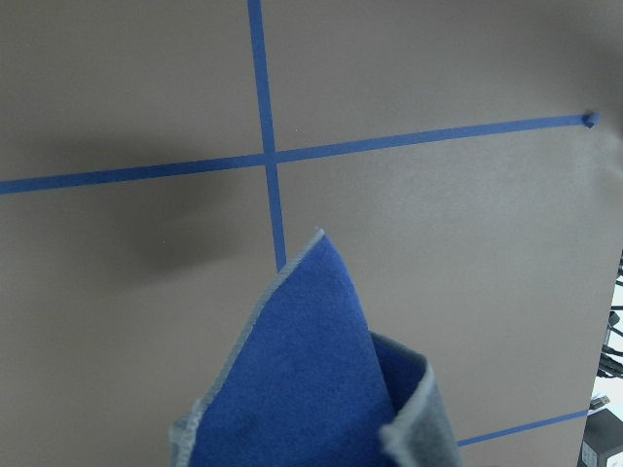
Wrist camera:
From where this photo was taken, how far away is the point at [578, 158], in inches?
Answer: Looks like 18.4 inches.
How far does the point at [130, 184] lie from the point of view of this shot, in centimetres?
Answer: About 37.3 centimetres from the camera.
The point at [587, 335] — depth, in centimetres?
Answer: 56.5 centimetres from the camera.
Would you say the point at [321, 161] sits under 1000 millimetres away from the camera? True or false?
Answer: true
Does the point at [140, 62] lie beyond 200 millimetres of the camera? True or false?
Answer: true
